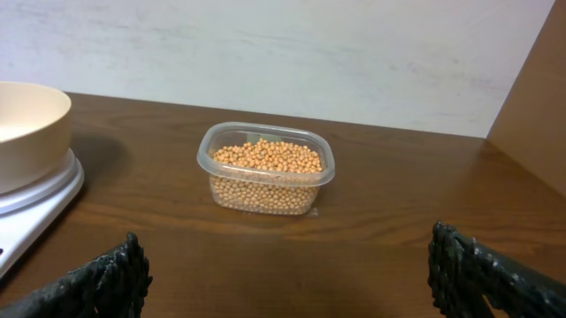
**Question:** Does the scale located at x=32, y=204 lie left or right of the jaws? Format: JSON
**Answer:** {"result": "left"}

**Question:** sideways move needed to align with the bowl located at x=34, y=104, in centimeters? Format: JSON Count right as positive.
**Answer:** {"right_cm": -29.1}

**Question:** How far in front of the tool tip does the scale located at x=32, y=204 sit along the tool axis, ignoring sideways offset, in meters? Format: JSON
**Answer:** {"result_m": 0.163}

